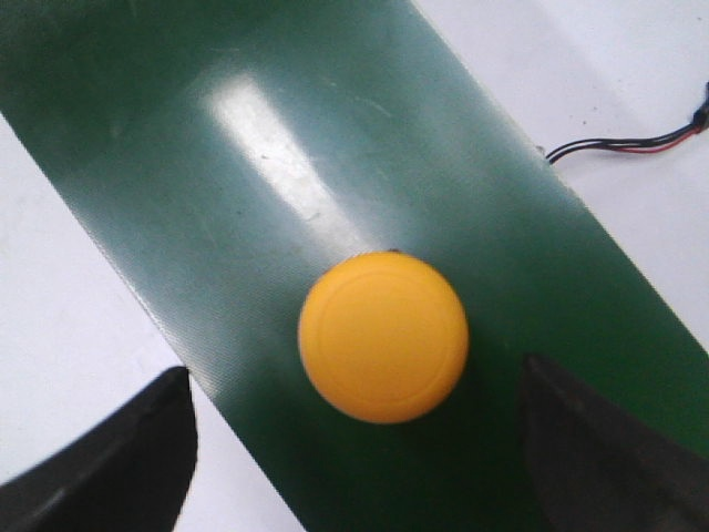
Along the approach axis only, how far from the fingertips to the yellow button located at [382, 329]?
~1.8 centimetres.
